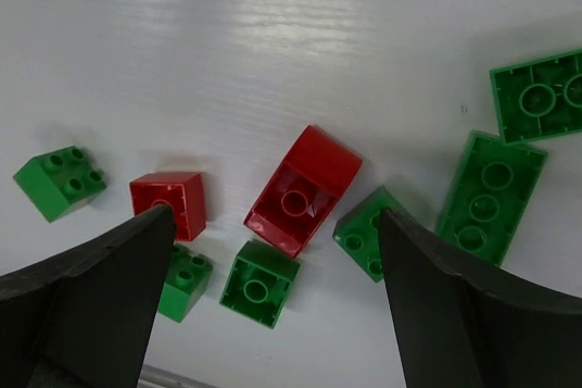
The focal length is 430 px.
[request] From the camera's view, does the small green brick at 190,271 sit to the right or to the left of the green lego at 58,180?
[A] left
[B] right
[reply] [B]
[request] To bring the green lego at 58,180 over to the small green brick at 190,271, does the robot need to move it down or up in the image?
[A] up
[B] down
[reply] [B]
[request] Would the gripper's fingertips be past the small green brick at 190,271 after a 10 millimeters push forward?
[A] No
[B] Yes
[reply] [A]
